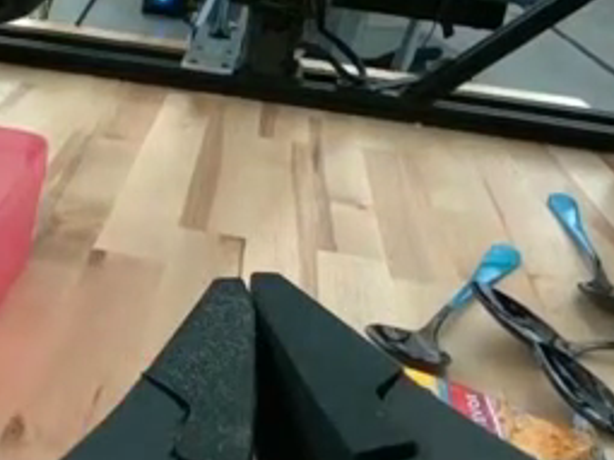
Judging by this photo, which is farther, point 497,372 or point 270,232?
point 270,232

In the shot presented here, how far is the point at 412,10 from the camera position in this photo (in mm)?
1159

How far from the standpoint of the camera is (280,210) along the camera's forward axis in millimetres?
548

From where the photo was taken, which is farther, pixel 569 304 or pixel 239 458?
pixel 569 304

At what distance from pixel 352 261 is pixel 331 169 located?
0.469 ft

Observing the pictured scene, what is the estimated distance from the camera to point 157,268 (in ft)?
1.468

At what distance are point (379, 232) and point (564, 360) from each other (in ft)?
0.509

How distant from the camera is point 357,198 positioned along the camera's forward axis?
1.927 feet

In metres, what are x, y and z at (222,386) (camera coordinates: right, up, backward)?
(-0.008, -0.015, -0.074)

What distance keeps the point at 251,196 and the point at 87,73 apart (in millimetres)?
289

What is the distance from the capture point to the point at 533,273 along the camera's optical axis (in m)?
0.529

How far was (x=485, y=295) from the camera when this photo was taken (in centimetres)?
46.5

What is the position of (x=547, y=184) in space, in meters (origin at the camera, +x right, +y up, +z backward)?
(0.192, 0.039, -0.679)

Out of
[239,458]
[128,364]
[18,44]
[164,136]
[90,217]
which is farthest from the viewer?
[18,44]

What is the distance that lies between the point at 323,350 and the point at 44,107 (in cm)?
62.2

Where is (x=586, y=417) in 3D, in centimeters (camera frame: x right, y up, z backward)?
(12.7, -8.7, -39.9)

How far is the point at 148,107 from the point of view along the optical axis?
2.245ft

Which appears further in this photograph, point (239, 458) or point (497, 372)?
point (497, 372)

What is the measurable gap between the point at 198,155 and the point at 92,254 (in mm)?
180

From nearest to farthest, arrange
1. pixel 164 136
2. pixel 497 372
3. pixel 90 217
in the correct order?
1. pixel 497 372
2. pixel 90 217
3. pixel 164 136

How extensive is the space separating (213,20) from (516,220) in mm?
405

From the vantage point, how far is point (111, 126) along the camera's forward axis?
635 millimetres

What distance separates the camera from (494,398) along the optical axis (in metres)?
0.398
